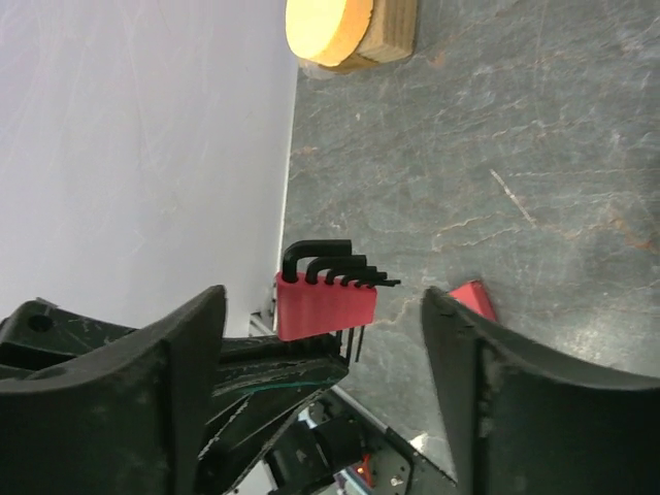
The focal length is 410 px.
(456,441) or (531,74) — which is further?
(531,74)

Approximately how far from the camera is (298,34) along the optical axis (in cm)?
44.9

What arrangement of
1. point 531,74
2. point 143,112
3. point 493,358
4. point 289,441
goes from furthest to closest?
1. point 143,112
2. point 289,441
3. point 531,74
4. point 493,358

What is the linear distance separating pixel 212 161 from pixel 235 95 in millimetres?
110

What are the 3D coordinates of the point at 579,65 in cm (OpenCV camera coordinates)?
(20.0, -14.6, 31.9)

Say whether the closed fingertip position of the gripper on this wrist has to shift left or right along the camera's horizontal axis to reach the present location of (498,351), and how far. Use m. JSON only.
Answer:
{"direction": "right", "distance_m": 0.039}

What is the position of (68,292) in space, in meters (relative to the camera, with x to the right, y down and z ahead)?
(-0.370, 0.062, 0.571)

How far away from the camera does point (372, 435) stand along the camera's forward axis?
52.6cm

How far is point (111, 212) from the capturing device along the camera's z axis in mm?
576

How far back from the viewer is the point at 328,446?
505mm

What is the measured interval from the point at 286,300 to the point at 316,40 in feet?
1.24

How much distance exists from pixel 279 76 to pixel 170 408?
0.67 metres

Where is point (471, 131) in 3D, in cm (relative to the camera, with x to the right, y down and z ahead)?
(14.1, -11.6, 39.6)

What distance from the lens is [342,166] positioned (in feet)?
1.79

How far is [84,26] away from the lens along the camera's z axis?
0.49 m

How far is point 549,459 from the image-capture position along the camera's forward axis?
0.223 ft

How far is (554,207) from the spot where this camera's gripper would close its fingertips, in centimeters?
27.9

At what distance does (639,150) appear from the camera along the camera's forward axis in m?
0.29

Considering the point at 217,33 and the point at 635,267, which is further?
the point at 217,33

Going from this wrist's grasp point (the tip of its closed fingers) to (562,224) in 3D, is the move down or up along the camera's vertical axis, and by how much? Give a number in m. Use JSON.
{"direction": "up", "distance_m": 0.038}

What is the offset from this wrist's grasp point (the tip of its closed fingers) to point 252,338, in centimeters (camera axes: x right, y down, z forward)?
(-2.9, 1.9, 1.4)

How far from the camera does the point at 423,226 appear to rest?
450 millimetres

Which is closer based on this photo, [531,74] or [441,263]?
[531,74]

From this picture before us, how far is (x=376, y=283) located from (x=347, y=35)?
1.183ft

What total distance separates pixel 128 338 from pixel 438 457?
453 millimetres

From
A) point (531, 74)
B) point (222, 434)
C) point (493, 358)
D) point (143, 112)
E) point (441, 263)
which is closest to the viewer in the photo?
point (493, 358)

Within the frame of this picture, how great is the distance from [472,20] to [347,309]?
365mm
